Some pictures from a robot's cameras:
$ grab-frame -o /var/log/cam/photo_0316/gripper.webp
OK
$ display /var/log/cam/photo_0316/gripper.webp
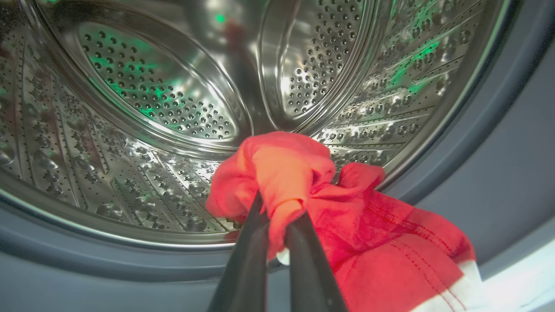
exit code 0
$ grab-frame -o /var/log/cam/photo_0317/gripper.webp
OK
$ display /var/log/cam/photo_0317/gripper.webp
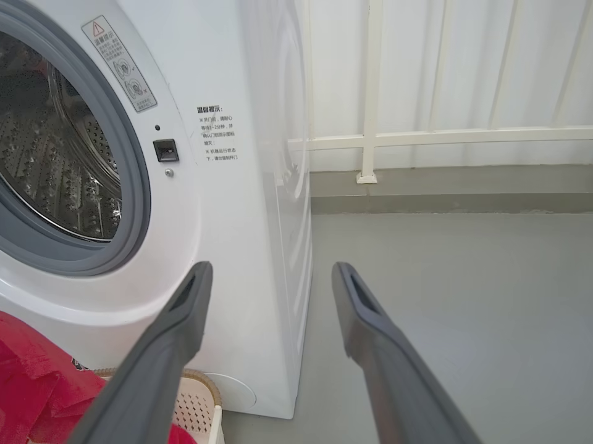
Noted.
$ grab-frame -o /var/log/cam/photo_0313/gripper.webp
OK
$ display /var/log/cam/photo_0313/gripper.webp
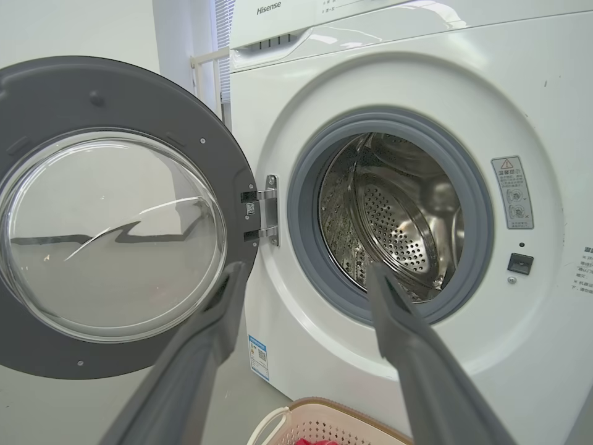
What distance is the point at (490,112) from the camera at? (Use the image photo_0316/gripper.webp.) Its depth is about 0.206 m.
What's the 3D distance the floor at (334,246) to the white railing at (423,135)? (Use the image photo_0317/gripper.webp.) Straight line: 0.465 m.
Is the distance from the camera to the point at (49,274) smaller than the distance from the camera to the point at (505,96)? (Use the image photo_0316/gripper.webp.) Yes
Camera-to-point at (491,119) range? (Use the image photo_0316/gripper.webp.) Somewhere near 0.206 m.
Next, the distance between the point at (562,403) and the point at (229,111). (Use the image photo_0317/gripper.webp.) About 0.650 m, straight-line.
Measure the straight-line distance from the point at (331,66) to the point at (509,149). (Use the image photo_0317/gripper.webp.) Somewhere around 0.692 m.
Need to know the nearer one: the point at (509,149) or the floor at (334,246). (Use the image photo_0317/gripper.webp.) It's the floor at (334,246).
